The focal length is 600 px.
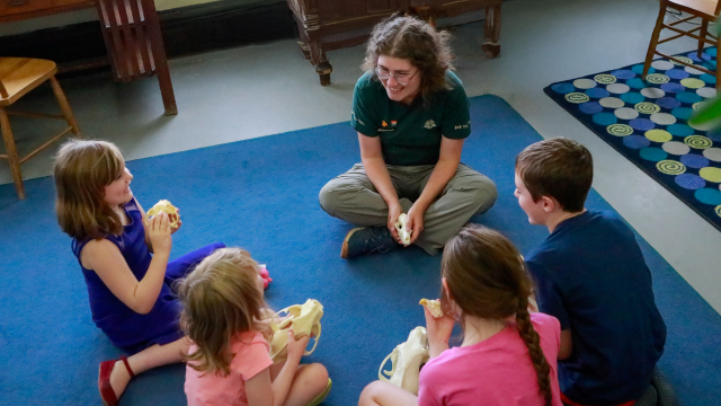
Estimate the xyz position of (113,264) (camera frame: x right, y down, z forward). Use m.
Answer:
(-0.66, 0.16, 1.61)

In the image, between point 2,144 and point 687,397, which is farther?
point 2,144

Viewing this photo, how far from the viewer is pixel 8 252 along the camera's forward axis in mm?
2344

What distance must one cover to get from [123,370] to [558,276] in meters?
1.28

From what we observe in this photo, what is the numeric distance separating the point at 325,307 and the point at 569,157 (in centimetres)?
97

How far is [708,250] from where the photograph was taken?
2148mm

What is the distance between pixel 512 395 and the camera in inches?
46.0

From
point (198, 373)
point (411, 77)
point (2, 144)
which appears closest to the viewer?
point (198, 373)

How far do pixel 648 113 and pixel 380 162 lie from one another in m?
1.51

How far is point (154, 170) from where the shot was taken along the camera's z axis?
9.07ft

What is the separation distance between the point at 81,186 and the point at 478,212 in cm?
134

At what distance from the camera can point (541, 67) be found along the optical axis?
3.39 metres

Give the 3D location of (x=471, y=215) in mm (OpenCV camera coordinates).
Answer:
(403, 47, 2176)

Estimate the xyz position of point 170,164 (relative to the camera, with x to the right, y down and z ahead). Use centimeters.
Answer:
(-89, -18, 281)

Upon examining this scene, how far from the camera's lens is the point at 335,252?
2260 millimetres

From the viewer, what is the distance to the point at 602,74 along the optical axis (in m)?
3.27

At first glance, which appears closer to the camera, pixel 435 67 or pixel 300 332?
pixel 300 332

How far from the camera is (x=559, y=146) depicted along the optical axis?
1465 millimetres

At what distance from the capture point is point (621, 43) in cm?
357

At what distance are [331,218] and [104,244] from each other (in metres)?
1.02

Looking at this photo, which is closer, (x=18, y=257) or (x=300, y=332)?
(x=300, y=332)

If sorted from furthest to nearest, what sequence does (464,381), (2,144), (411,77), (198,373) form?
(2,144) → (411,77) → (198,373) → (464,381)

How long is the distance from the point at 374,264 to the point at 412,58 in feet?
2.45
